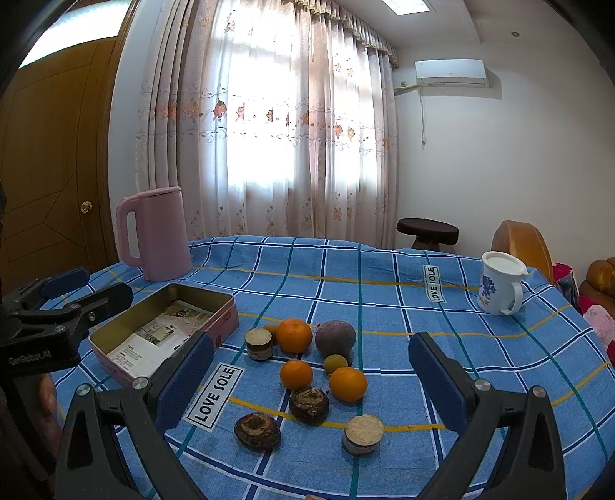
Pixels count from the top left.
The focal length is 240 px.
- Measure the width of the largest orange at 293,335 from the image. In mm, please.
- 46mm
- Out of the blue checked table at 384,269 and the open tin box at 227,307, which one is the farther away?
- the blue checked table
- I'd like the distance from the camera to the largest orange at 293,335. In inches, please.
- 11.1in
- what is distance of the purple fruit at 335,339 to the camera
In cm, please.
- 26.6cm
